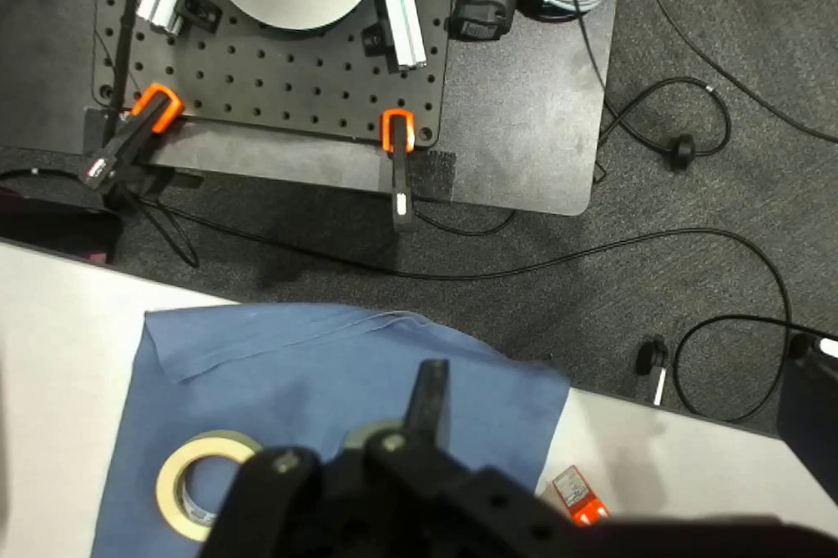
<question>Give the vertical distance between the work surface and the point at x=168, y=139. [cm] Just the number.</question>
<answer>1.7</answer>
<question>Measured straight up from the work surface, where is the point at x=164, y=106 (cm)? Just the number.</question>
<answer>4.7</answer>
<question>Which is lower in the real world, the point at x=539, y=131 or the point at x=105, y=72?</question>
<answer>point at x=539, y=131</answer>
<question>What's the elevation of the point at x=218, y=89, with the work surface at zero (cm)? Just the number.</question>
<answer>2.7</answer>
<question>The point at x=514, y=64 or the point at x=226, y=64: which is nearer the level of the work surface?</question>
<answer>point at x=514, y=64</answer>
